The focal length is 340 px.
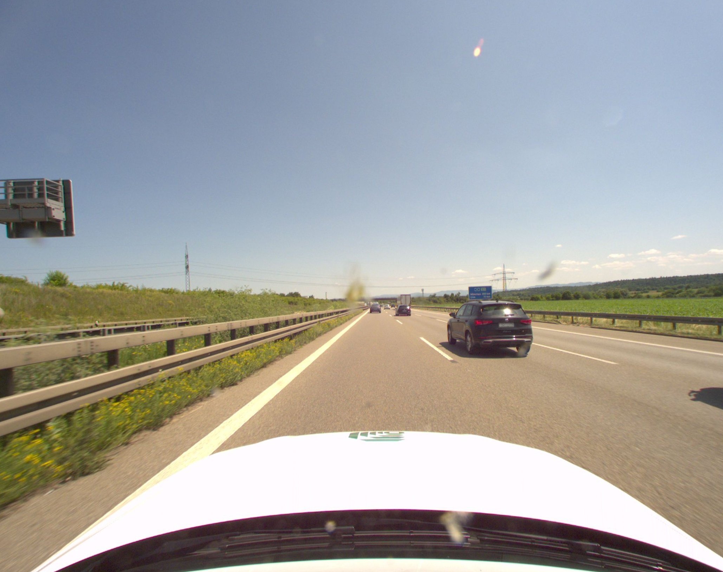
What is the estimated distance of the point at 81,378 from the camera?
4007 mm

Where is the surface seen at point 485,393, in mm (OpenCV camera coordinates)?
(2053, 1750, 5461)

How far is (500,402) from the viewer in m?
4.99

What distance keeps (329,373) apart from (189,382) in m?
2.81

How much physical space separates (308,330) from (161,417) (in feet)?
38.2

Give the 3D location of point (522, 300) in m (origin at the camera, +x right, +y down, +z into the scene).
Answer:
(4.18, 0.38, 8.65)

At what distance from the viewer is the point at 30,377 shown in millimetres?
4413

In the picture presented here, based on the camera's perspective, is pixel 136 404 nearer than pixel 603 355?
Yes

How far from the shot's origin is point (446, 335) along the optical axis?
16.0 metres

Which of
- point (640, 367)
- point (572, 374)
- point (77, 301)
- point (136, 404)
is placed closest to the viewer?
point (136, 404)

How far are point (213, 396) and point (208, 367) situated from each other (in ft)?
2.28

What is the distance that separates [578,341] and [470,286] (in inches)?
1570

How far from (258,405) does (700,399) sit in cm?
669

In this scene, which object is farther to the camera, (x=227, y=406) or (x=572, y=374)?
(x=572, y=374)

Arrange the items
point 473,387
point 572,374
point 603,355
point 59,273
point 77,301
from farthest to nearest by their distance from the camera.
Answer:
point 59,273 → point 77,301 → point 603,355 → point 572,374 → point 473,387

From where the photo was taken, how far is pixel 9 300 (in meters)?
29.7

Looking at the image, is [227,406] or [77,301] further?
[77,301]

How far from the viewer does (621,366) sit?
7647 mm

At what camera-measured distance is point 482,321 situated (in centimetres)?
866

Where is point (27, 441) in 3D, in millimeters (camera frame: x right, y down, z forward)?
(-2888, 1336, 3002)

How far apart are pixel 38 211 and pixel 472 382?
858 inches

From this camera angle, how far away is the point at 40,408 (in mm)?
3322

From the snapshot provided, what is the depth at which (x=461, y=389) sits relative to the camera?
19.1 ft
